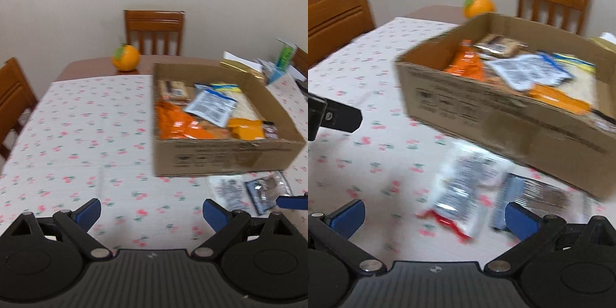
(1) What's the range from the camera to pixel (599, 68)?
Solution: 30.2cm
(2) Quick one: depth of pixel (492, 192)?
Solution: 19.9cm
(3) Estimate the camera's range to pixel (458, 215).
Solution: 18.5cm
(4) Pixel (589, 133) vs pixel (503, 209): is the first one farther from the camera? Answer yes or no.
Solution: no
